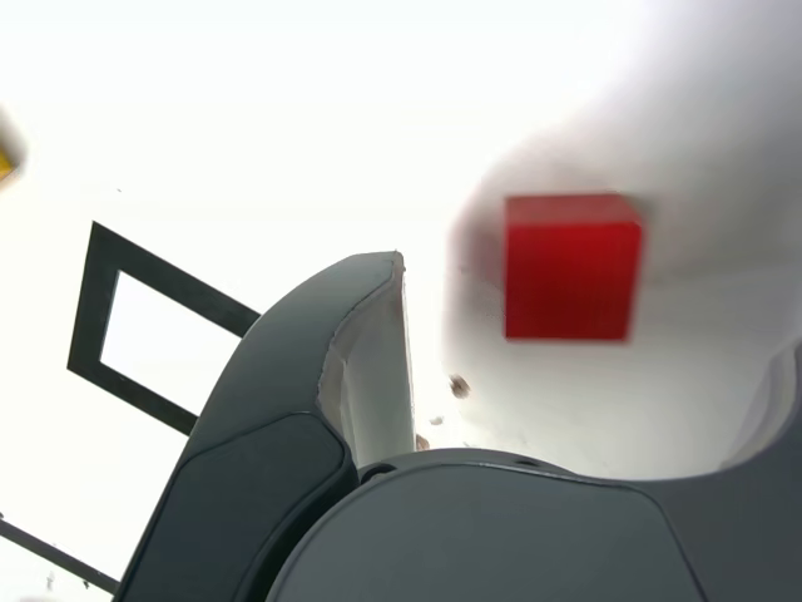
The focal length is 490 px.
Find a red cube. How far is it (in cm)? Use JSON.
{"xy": [574, 265], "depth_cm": 14.8}
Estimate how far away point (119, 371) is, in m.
0.262
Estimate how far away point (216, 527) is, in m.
0.061
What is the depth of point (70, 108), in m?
0.204
